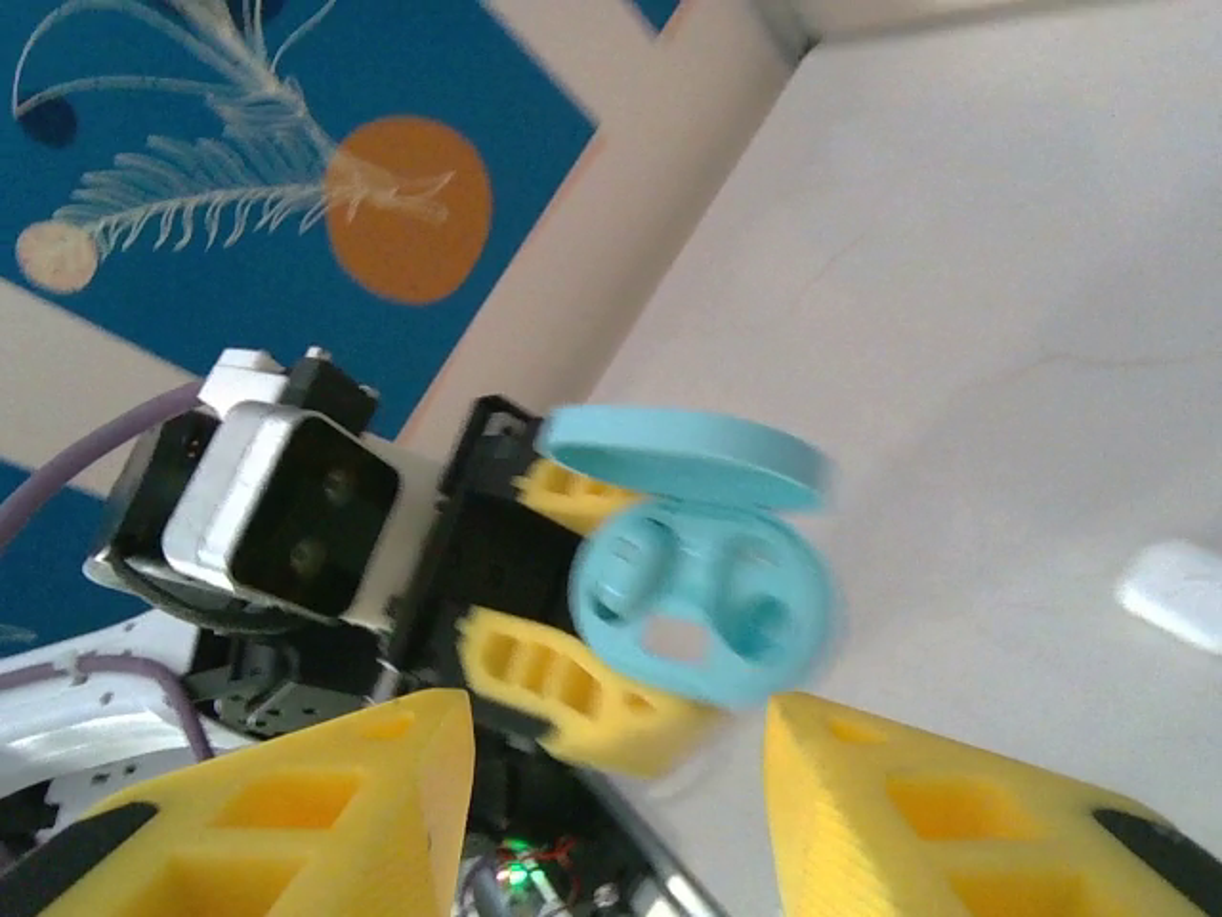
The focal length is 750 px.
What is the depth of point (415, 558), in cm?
21.5
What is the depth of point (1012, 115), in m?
0.587
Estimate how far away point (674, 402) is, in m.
0.693
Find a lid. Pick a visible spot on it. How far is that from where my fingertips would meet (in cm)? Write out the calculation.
Where the fingertips would meet: at (618, 727), depth ≈ 9.4 cm
Lid: at (701, 457), depth ≈ 13.2 cm
Forward = object depth - fingertip depth = 13.2 - 9.4 = 3.8 cm
Right of the fingertips ≈ 1.5 cm
Down from the fingertips ≈ -3.4 cm
Straight-line distance = √(forward² + right² + down²) = √(3.8² + 1.5² + (-3.4)²) = 5.3 cm
